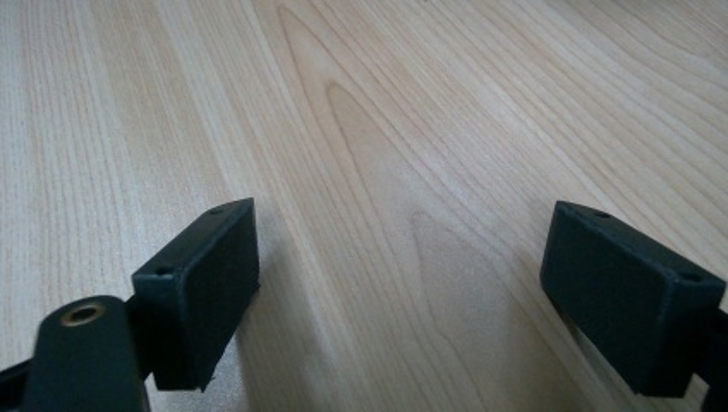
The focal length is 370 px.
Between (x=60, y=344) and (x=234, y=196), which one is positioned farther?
(x=234, y=196)

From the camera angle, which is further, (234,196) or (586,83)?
(586,83)

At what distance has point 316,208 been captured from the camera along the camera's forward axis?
0.371ft

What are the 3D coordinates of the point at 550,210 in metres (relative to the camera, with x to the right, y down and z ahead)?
(0.056, 0.001, 0.112)

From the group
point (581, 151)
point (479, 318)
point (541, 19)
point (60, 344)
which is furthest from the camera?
point (541, 19)

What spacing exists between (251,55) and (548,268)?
127 mm

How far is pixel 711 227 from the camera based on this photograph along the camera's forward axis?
0.109 m

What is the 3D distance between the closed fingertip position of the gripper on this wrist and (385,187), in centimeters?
1.3

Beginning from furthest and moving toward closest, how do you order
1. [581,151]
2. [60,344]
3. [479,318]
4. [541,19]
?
[541,19] → [581,151] → [479,318] → [60,344]

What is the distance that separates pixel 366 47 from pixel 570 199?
3.64 inches

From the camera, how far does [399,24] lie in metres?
0.152

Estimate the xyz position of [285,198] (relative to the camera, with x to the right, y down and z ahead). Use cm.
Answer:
(-2.4, -0.2, 11.5)

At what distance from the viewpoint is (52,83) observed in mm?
139

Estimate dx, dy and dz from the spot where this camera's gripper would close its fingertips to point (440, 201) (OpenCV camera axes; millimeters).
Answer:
(15, -8, 1)

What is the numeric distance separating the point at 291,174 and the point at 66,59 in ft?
0.353

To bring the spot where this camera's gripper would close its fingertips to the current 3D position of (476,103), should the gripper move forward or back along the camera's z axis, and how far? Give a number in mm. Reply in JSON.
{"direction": "forward", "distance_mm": 20}

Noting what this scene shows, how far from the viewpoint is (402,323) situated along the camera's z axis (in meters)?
0.097

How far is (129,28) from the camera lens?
0.501 feet

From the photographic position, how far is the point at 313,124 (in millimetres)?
128

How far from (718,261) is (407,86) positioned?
0.107 metres

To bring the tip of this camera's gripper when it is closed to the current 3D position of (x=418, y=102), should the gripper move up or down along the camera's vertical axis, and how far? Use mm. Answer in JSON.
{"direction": "up", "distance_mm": 43}

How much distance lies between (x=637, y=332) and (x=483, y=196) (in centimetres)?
5.8

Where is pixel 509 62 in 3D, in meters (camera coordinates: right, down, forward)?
(0.055, -0.054, 0.141)

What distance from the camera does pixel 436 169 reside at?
11.9 centimetres

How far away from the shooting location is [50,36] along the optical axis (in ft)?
0.495

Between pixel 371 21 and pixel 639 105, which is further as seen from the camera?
pixel 371 21
